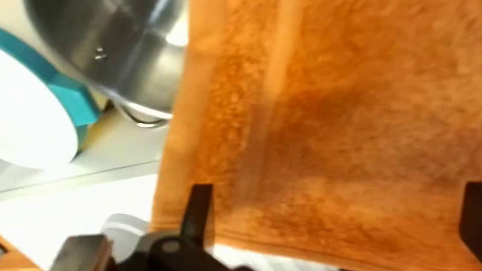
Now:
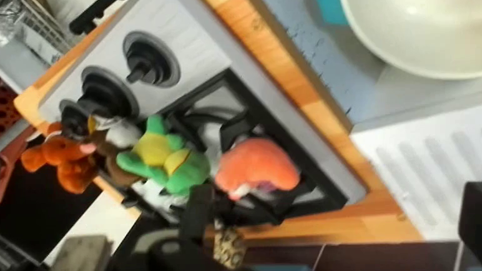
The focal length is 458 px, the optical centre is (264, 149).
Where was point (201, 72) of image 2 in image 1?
out of view
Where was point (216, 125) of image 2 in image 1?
out of view
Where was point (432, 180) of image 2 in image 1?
[39, 244]
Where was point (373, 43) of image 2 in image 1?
out of view
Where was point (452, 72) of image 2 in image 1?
[30, 163]
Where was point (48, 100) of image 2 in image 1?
out of view
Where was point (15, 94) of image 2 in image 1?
out of view
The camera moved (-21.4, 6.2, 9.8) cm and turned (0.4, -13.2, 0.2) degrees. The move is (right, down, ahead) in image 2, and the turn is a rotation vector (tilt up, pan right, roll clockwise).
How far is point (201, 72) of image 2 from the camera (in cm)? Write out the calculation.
Match in image 1: out of view, so can't triangulate
Depth by eye ≈ 32.7 cm
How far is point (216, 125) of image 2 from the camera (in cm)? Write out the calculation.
Match in image 1: out of view, so can't triangulate
Depth by eye ≈ 35.1 cm
